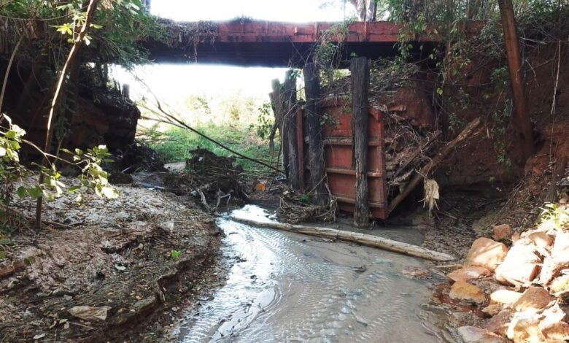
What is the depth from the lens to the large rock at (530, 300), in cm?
329.3
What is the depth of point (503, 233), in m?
5.139
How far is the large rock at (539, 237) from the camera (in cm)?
410.5
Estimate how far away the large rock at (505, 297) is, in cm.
360.4
